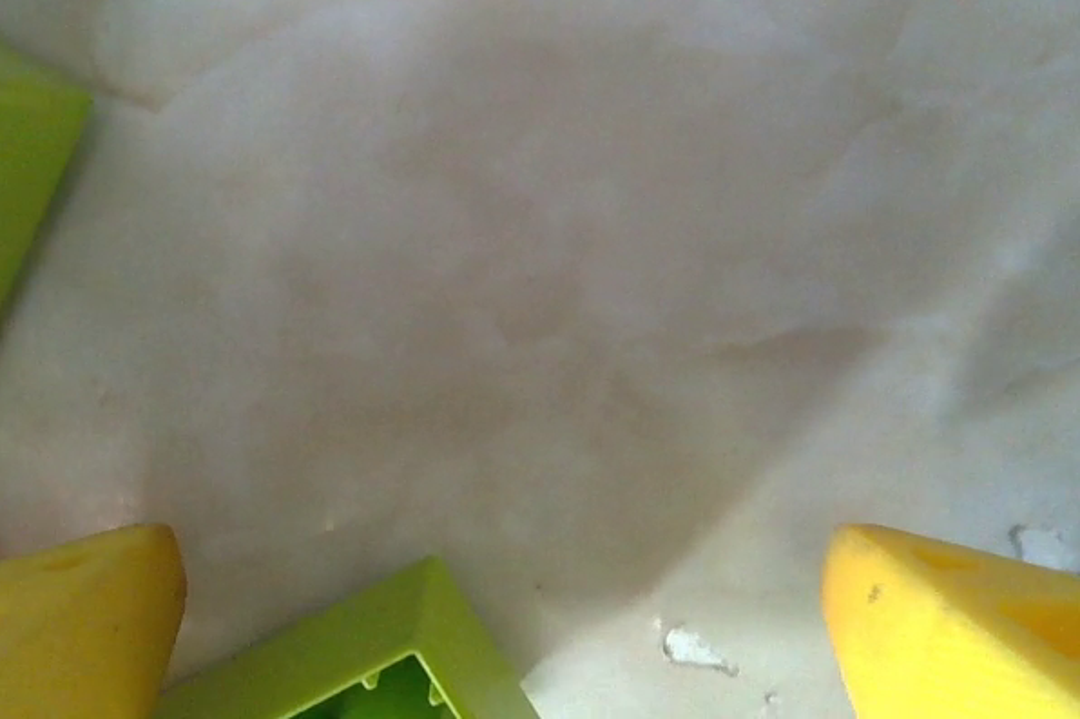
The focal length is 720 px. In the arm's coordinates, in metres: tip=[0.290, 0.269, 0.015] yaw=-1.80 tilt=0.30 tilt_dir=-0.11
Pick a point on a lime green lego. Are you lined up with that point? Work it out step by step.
Lime green lego: at (2, 120)
Going straight down, the gripper lands at: (506, 536)
Gap right in the picture ≈ -0.052 m
Gap up in the picture ≈ 0.057 m
Picture right, in the arm's axes = (cos(yaw), sin(yaw)) = (cos(-1.80), sin(-1.80)) = (-0.227, -0.974)
Picture up, in the arm's axes = (-sin(yaw), cos(yaw)) = (0.974, -0.227)
Move = gap right × picture right + gap up × picture up = -0.052 × (-0.227, -0.974) + 0.057 × (0.974, -0.227) = (0.067, 0.038) m
Target = tip + move = (0.290, 0.269) + (0.067, 0.038) = (0.357, 0.307) m
Length of the move = √(0.067² + 0.038²) = 0.077 m
Lined up (within 0.02 m)? 0.077 ≥ 0.02, so no
